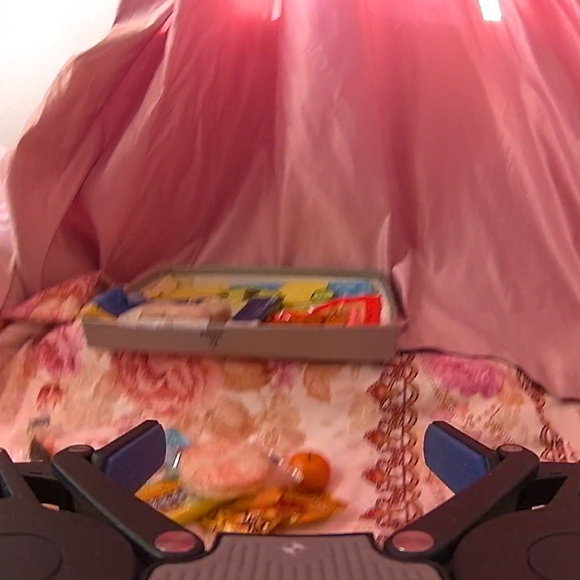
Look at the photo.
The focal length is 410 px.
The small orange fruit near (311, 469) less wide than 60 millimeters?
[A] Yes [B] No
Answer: A
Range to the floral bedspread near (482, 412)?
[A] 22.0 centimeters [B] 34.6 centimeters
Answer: B
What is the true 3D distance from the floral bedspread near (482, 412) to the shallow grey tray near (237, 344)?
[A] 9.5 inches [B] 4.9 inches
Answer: A
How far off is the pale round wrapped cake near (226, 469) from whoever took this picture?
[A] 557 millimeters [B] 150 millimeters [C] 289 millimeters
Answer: C
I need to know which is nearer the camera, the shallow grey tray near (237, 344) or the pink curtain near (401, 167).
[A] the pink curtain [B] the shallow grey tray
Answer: B
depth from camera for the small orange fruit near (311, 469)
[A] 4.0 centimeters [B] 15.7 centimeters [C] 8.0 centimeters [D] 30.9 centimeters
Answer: D
